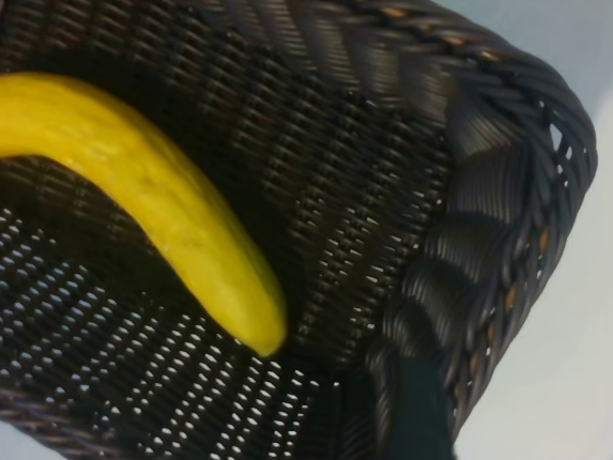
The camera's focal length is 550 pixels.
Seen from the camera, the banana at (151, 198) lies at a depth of 24.7 centimetres.
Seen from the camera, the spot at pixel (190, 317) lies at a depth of 28.4 centimetres.
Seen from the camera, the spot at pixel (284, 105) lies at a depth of 26.9 centimetres.
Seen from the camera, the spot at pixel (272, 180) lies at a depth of 27.5 centimetres.
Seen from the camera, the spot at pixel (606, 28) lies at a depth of 24.5 centimetres.
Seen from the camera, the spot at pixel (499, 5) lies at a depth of 25.2 centimetres.
